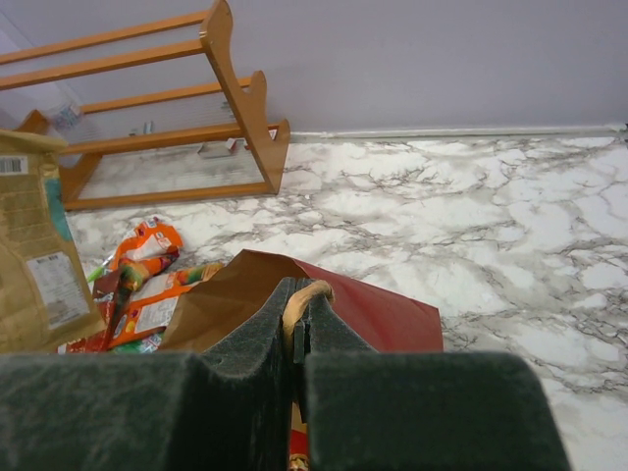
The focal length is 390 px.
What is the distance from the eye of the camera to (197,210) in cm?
74.1

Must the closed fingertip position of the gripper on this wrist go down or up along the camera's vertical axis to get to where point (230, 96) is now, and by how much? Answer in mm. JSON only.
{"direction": "up", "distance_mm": 219}

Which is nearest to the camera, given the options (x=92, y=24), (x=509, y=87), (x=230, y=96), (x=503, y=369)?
(x=503, y=369)

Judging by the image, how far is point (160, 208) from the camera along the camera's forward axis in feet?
2.52

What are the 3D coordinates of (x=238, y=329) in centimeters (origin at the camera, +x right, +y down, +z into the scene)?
(-1.9, 2.2, 9.3)

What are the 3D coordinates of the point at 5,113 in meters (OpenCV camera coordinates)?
(-0.586, -0.234, 0.720)

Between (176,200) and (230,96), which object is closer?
(230,96)

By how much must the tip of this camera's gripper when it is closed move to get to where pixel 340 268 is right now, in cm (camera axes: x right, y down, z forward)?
(4.4, 2.9, 44.4)

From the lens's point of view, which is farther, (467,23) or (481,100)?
(481,100)

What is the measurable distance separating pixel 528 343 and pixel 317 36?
562 mm

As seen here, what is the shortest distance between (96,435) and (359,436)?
21 mm

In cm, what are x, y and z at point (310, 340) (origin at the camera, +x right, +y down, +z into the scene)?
(-0.1, 2.3, 8.6)

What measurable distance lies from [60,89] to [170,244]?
357mm

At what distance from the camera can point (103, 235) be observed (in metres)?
0.76

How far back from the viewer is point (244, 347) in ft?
0.27

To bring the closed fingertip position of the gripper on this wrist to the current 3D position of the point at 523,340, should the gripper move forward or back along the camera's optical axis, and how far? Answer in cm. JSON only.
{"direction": "forward", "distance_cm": 32.4}

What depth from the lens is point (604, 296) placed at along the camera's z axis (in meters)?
0.48

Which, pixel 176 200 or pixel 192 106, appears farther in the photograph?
pixel 176 200

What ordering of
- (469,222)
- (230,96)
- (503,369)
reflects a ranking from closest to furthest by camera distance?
(503,369) < (230,96) < (469,222)

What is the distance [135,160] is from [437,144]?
663mm

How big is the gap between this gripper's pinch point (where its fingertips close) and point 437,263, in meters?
0.45

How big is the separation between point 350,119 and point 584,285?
0.49 meters

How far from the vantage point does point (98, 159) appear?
2.991 ft

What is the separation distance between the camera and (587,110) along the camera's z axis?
644 mm

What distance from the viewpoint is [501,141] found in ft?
2.21

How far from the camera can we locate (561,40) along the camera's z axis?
568 mm

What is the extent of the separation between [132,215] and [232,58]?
0.36 m
